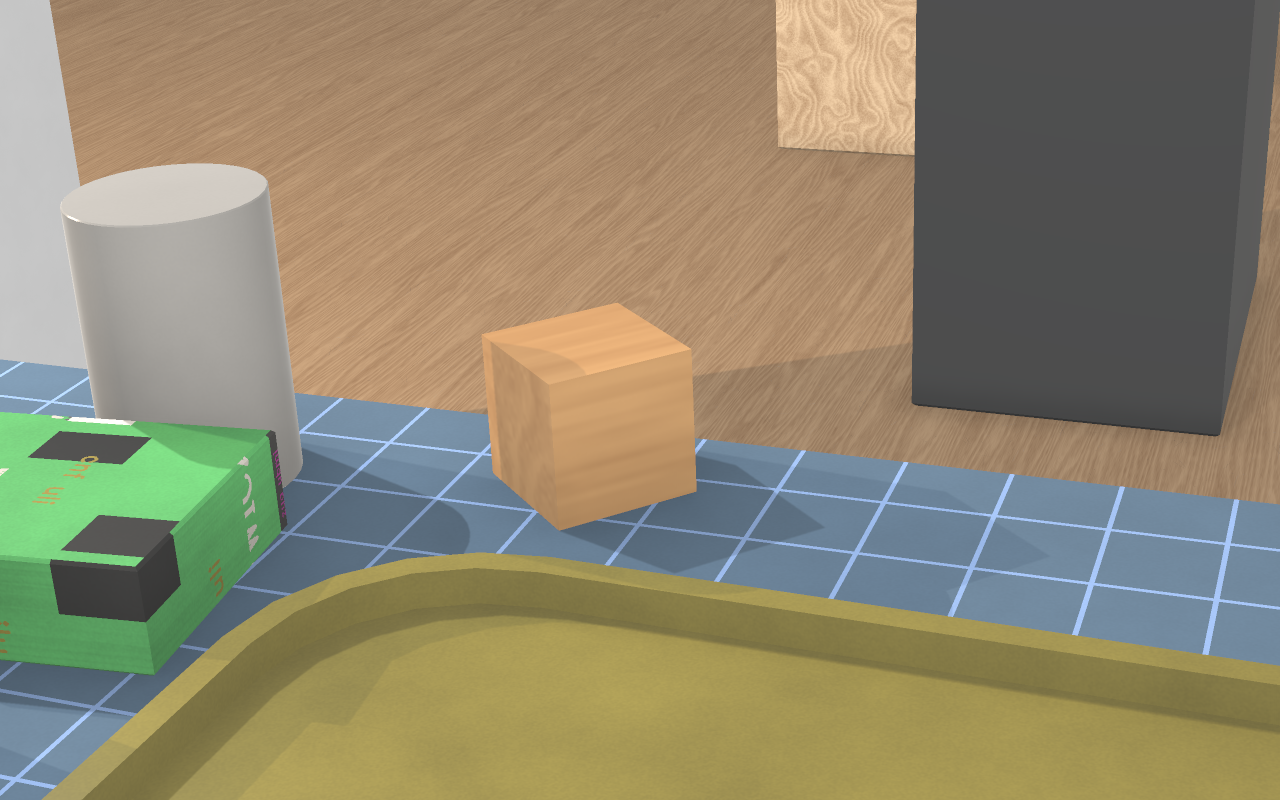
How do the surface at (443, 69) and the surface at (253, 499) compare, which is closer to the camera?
The surface at (253, 499)
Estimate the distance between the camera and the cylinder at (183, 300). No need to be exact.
48 cm
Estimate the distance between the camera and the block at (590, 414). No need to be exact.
48 cm
